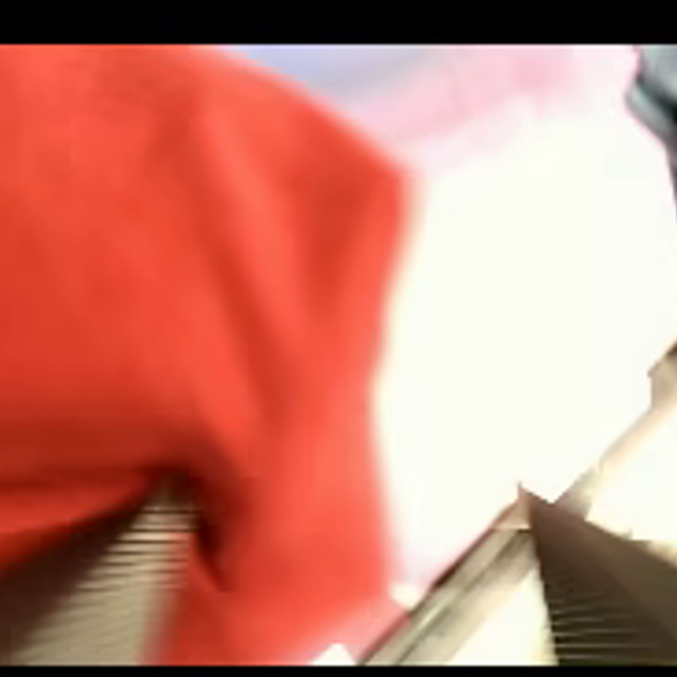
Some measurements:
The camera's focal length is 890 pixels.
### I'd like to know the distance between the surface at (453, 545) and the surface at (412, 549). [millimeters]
31 millimeters

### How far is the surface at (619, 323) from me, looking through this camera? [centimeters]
58.3 centimeters

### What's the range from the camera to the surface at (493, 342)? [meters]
0.495 meters

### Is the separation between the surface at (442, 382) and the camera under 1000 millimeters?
yes

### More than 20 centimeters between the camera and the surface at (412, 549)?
yes

